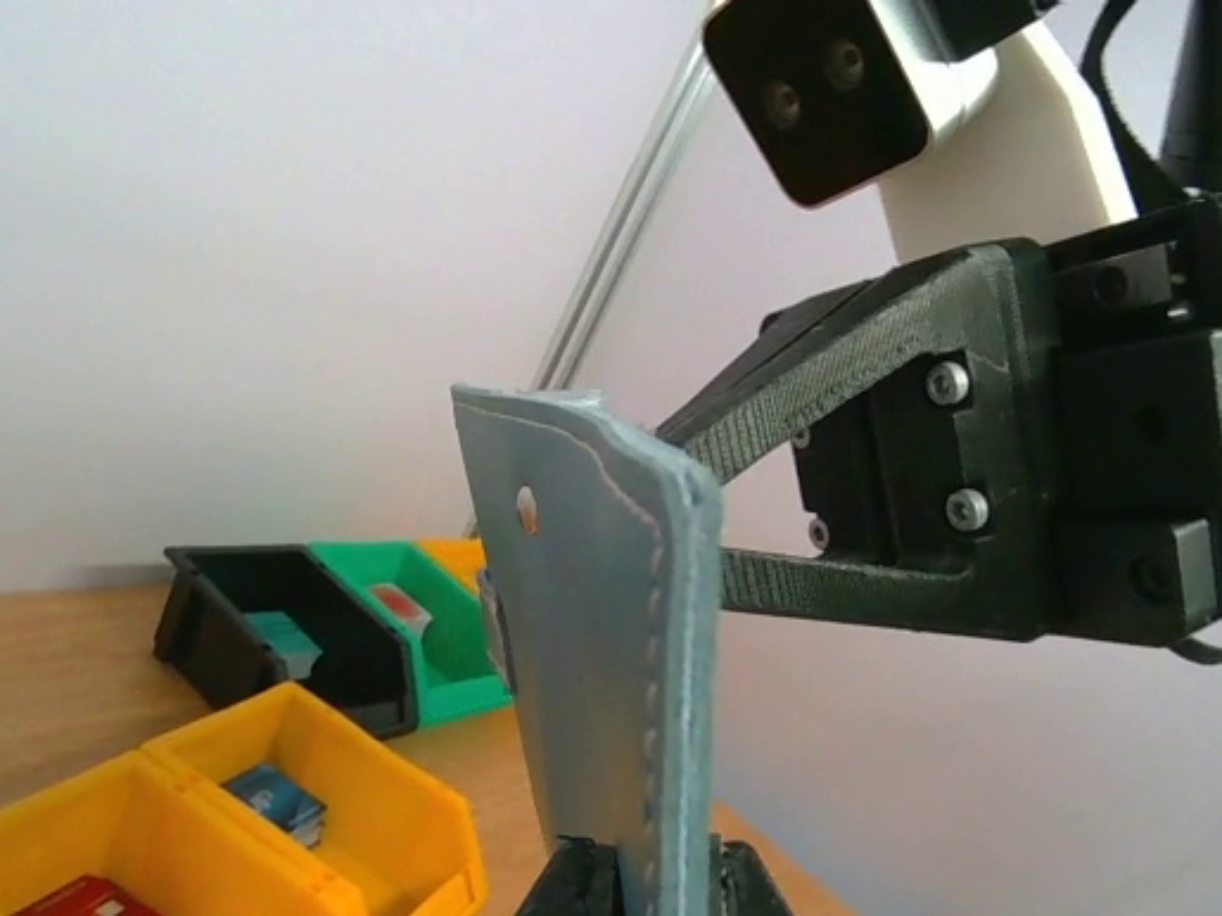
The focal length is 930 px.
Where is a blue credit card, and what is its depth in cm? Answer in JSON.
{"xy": [266, 789], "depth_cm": 56.1}
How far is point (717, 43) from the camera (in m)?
0.178
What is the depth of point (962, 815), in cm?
79.9
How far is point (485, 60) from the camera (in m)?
0.714
